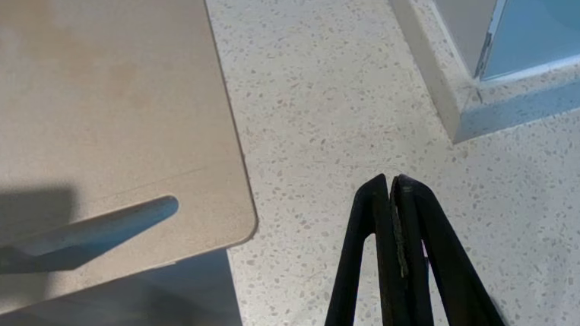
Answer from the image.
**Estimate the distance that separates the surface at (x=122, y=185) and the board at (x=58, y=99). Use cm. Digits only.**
9.1

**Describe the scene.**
A pale, speckled countertop is seen from above, with a tan board that has a slot-shaped cutout lying on the left and overhanging the edge. A raised ledge in a similar speckled material is at the top right. Black gripper fingers reach in from the bottom.

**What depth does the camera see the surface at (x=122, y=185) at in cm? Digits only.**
35.6

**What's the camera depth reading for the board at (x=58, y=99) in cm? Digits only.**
39.2

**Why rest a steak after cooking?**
To keep it juicy

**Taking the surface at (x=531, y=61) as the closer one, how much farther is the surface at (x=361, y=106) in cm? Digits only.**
6.2

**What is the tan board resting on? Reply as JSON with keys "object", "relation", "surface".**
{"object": "tan board", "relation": "on", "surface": "speckled countertop"}

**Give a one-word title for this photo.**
Countertop

